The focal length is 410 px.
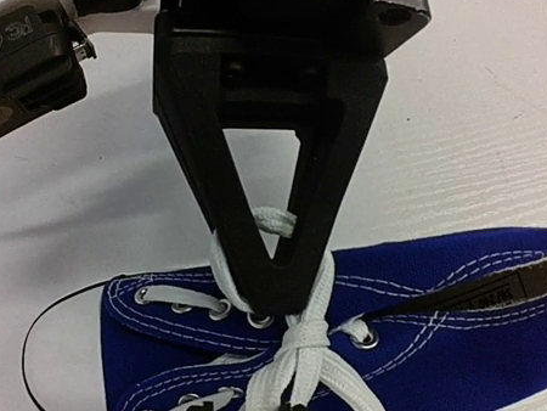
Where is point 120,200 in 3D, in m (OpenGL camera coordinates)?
(-0.087, 0.003, -0.226)

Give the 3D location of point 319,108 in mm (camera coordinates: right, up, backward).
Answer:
(14, 29, -120)

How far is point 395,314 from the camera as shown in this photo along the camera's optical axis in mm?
135

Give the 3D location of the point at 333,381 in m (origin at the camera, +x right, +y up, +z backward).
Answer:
(0.019, -0.053, -0.116)

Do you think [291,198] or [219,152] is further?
[291,198]

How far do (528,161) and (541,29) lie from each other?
11.5 cm

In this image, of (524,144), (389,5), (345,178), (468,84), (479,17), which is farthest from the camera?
(479,17)

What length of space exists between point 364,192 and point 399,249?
0.244ft

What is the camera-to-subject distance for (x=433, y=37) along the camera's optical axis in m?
0.239

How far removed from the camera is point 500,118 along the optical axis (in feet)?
0.673

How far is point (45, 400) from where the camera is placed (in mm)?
142

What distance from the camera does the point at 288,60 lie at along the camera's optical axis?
0.352 feet

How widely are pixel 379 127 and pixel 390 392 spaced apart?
0.453ft

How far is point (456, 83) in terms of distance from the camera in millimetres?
220

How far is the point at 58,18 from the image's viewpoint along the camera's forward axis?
0.101 meters

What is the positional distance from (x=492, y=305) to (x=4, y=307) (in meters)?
0.255

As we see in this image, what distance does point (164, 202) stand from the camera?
22.0 centimetres

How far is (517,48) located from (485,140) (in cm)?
8.4

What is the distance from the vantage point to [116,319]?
149 mm

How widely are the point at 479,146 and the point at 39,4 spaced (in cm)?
20.6

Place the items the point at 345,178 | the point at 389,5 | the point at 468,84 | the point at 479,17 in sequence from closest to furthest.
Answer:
the point at 389,5, the point at 345,178, the point at 468,84, the point at 479,17

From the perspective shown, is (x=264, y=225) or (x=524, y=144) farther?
(x=524, y=144)

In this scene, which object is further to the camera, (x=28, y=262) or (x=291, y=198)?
(x=28, y=262)
